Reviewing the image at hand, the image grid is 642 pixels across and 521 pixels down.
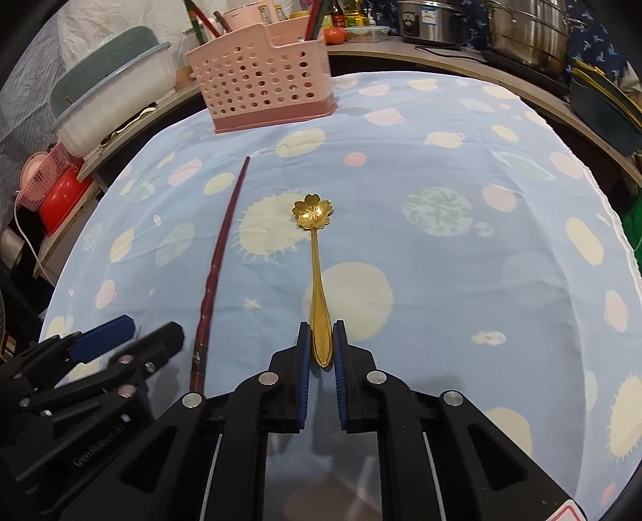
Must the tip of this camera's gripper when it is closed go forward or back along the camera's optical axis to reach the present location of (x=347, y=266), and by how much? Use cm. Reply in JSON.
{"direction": "forward", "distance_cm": 2.2}

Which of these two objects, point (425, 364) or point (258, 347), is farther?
point (258, 347)

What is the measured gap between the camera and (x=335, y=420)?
0.344 feet

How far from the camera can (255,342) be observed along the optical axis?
135 millimetres

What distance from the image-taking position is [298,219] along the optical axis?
17.7cm

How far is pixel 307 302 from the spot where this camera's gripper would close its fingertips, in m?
0.025

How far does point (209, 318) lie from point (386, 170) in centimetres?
17.5

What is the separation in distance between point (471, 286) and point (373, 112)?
0.771ft

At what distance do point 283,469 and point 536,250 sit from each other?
0.659 feet

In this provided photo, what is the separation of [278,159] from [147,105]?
618mm

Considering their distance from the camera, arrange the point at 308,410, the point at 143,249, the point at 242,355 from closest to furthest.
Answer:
the point at 308,410, the point at 242,355, the point at 143,249

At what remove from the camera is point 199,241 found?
189 millimetres

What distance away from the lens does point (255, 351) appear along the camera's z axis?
0.434ft

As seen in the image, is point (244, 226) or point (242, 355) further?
point (244, 226)

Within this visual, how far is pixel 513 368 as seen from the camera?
3.68 inches

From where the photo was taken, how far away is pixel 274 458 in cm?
9.7

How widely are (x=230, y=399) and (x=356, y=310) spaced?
0.281 ft

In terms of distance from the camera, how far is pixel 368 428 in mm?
65

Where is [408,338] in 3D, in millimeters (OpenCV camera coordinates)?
(44, 36, 120)

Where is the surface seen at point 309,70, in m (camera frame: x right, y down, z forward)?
(-0.016, -0.231, 0.221)

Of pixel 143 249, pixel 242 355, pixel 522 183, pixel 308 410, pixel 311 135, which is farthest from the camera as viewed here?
pixel 311 135

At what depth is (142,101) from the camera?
428mm

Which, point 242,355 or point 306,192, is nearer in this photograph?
point 242,355

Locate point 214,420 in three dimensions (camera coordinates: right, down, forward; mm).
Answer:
(-34, 47, 61)

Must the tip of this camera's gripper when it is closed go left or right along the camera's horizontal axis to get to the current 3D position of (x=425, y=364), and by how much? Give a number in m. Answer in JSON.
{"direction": "right", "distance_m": 0.050}

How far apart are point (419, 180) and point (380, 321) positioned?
0.119m

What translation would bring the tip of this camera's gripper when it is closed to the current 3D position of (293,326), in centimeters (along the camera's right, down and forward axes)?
(-1.7, -0.4, 0.8)
